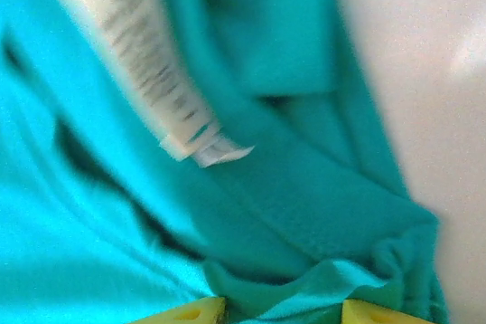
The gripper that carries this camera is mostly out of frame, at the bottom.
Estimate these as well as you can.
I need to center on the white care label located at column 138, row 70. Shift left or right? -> left
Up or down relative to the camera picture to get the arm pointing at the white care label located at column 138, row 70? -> up
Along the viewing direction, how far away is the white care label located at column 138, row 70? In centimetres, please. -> about 9.0 centimeters
